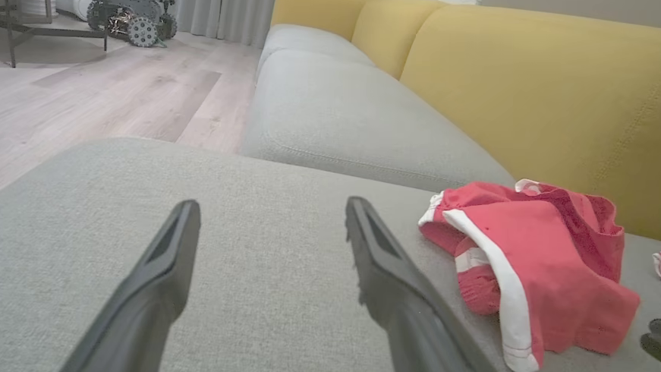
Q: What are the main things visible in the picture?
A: Grey and yellow sofa, red and white cloth item, gripper fingers, wooden floor, curtain, wheeled robot
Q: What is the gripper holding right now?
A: Nothing; its fingers are open and empty
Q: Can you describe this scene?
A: Two dark gripper fingers reach over a grey sofa seat with a yellow backrest. A crumpled red cloth item with white trim lies on the seat to the right. In the background there is a light wooden floor, a grey curtain and a small wheeled robot.
Q: How far does the point at (536, 268) lie from the point of view of this shot?
A: 293 mm
